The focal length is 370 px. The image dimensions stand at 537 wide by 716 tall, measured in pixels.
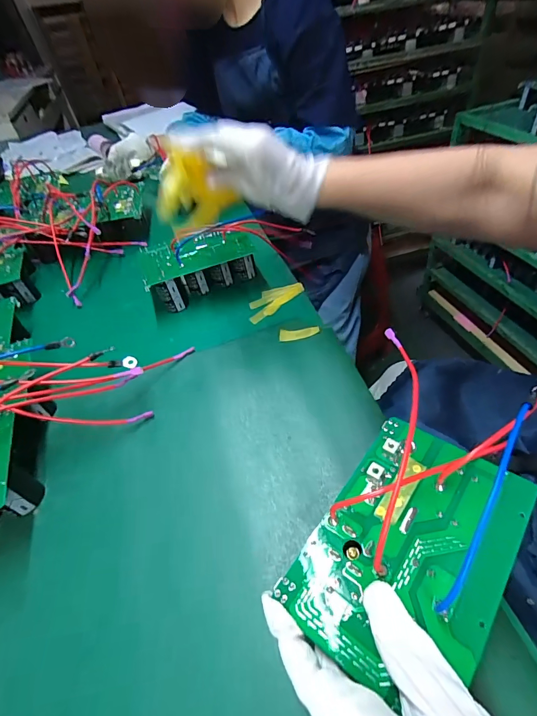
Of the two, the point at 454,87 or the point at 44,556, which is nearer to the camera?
the point at 44,556

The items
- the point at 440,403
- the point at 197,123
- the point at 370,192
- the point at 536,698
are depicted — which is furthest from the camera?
the point at 197,123

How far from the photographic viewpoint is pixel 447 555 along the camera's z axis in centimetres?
21.9

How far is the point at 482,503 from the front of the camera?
0.770 feet

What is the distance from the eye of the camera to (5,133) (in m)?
1.249

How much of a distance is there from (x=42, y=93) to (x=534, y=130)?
193.4 centimetres

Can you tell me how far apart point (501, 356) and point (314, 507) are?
0.980 metres

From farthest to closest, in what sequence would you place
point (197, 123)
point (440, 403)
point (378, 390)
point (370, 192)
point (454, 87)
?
point (454, 87)
point (197, 123)
point (378, 390)
point (440, 403)
point (370, 192)

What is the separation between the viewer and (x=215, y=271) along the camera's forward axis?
0.539 meters

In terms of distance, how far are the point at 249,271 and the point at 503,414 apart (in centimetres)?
42.0

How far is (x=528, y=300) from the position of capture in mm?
919

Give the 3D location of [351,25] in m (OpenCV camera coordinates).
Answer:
(0.242, -0.942, 1.045)

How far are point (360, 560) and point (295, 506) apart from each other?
91 millimetres

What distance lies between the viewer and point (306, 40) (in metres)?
0.692

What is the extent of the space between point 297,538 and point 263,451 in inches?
3.50

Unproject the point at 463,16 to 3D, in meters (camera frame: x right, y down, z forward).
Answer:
(0.638, -1.104, 1.164)

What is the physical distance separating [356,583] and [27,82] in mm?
2191

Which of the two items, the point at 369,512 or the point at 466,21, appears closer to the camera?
the point at 369,512

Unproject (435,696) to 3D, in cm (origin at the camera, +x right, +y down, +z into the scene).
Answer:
(7.9, 16.1, 16.5)

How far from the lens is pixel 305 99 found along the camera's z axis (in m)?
0.702

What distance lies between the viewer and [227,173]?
39.1 cm

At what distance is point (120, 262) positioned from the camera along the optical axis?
0.668m
